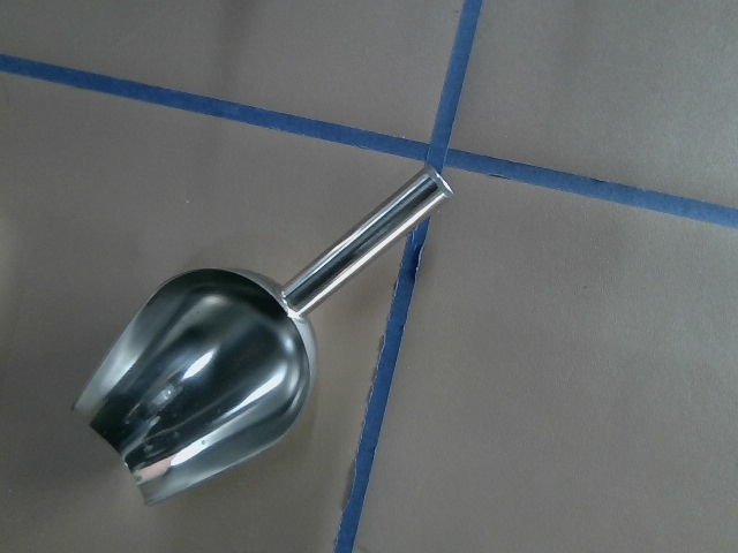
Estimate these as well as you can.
<question>For this image, determine the depth of the surface at x=688, y=31. I need it in inches. Tell me briefly.</question>
<answer>Approximately 11.2 inches.</answer>
<question>depth from camera for the surface at x=122, y=462
I need it in inches. Tell me briefly.</question>
<answer>12.2 inches or so.</answer>
<question>How far off is the surface at x=232, y=316 from whoever took this picture in inches? Answer in a sentence.</question>
<answer>Its depth is about 10.8 inches.</answer>
